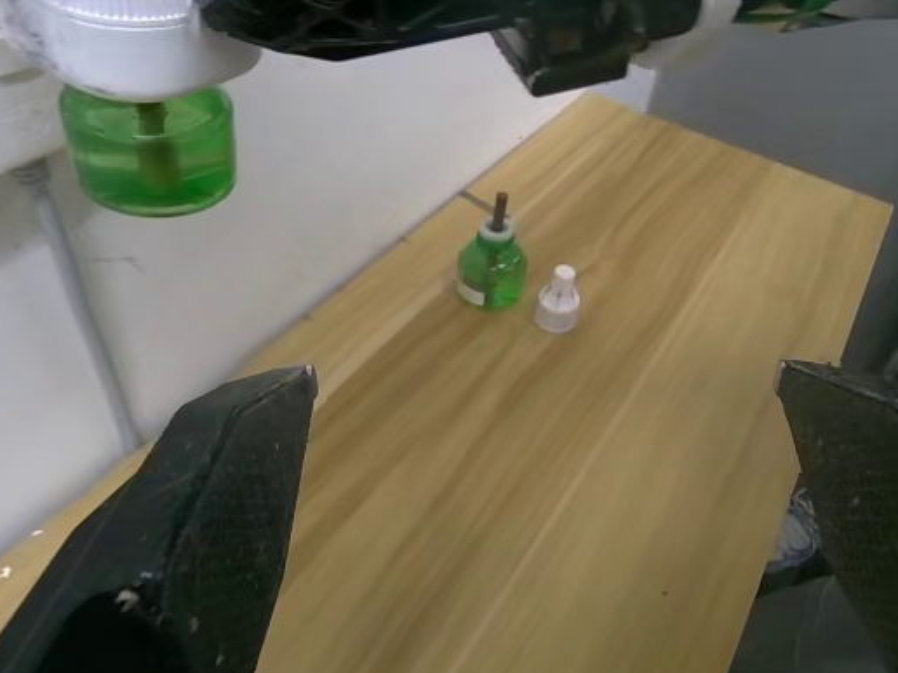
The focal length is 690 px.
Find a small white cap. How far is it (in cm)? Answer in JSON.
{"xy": [559, 299], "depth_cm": 42.6}
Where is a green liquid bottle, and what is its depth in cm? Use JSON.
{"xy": [145, 143], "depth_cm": 17.3}
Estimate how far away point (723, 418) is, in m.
0.391
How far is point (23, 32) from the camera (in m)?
0.139
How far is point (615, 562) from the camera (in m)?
0.324
